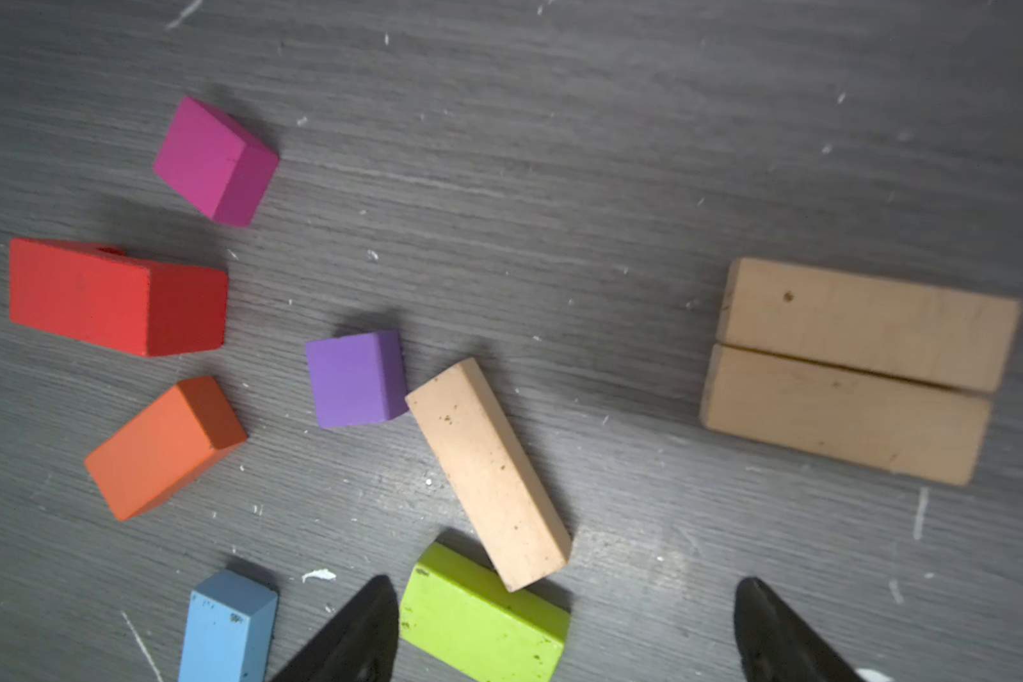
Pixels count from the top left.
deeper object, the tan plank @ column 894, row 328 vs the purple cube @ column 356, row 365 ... the purple cube
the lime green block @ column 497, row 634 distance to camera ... 15.4 centimeters
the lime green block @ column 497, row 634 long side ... 6.0 centimeters
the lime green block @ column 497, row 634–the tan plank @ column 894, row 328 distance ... 15.9 centimeters
